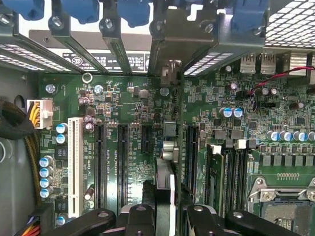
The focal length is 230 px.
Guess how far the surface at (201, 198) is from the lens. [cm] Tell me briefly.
Seen from the camera, the surface at (201, 198) lies at a depth of 21 cm.
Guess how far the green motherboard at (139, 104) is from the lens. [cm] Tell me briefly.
Seen from the camera, the green motherboard at (139, 104) lies at a depth of 20 cm.
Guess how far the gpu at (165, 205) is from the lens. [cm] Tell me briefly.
Seen from the camera, the gpu at (165, 205) lies at a depth of 13 cm.
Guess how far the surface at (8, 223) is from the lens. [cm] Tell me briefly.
Seen from the camera, the surface at (8, 223) lies at a depth of 16 cm.
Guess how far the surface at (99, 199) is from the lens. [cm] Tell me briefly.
Seen from the camera, the surface at (99, 199) lies at a depth of 20 cm.
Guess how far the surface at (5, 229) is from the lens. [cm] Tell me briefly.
Seen from the camera, the surface at (5, 229) lies at a depth of 16 cm.
